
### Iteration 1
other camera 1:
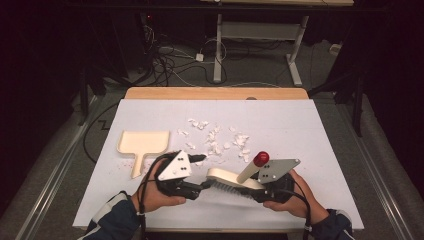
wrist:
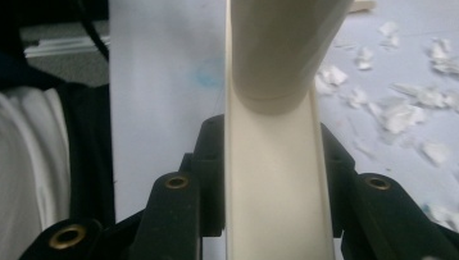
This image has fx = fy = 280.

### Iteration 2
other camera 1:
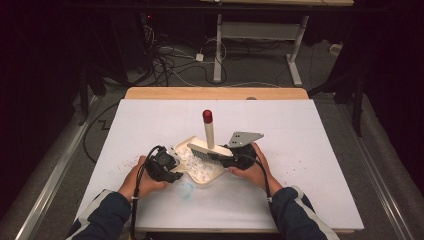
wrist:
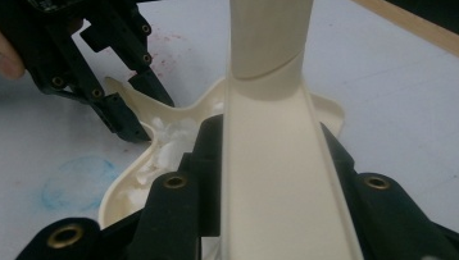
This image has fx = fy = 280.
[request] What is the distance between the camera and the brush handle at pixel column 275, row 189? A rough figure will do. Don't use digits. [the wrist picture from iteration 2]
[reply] Seven centimetres
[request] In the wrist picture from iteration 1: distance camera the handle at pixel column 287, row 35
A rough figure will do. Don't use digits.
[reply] Seven centimetres
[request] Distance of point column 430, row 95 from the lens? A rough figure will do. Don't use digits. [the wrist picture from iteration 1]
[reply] Twenty-eight centimetres
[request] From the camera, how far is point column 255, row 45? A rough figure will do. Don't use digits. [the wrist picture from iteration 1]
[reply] Seven centimetres
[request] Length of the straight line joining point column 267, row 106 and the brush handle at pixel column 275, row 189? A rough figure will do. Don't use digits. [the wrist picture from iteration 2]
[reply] Three centimetres
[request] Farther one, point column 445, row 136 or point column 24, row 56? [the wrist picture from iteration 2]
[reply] Point column 445, row 136
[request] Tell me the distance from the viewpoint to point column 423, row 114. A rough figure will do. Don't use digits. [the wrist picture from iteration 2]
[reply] Twenty-three centimetres
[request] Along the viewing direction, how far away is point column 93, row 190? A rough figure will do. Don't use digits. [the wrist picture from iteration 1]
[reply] Twenty-four centimetres
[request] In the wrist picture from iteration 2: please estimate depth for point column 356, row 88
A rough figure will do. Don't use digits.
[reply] Twenty-six centimetres
